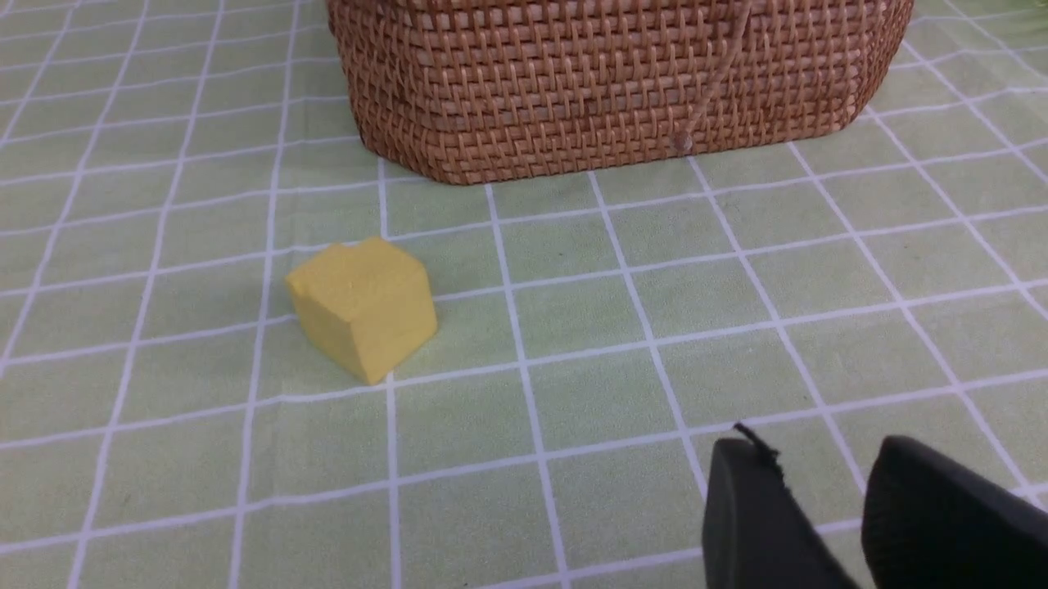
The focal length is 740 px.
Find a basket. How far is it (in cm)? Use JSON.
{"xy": [614, 82], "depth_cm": 31.1}
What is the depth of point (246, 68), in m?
0.420
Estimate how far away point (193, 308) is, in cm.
29.4
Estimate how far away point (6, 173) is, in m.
0.363
